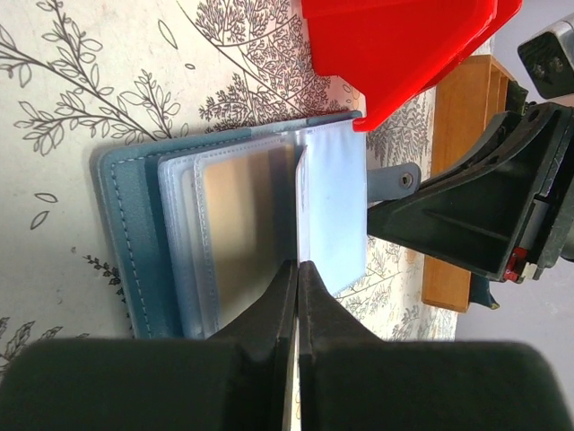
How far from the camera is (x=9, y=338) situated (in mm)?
91

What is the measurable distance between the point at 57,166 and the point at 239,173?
0.054 m

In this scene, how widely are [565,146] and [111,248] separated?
0.715 feet

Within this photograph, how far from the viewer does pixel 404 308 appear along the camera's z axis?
377 mm

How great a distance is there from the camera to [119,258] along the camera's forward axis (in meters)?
0.109

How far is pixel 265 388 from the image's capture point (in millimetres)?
49

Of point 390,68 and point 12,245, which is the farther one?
point 390,68

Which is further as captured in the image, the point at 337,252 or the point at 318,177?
the point at 337,252

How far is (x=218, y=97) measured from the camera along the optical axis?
136 mm

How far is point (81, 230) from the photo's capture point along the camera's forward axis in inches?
4.00

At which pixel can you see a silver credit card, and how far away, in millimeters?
(300,206), 164 millimeters

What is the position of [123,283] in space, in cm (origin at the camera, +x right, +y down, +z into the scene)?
(-4.6, 1.9, 11.1)

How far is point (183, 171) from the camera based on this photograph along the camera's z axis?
0.112 m

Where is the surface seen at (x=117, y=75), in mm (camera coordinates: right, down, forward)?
(-45, -37, 105)

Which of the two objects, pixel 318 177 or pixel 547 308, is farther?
pixel 547 308

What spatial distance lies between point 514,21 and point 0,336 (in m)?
0.865

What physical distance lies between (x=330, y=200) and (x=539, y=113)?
0.123m

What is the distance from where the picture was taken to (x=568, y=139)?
0.194m
